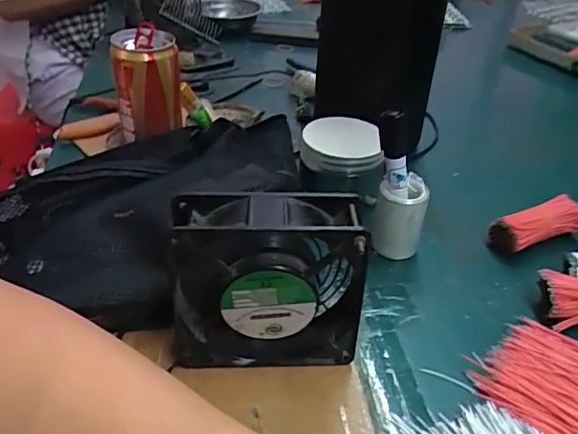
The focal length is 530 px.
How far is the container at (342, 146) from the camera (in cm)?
51.8
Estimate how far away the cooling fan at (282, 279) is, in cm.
34.8
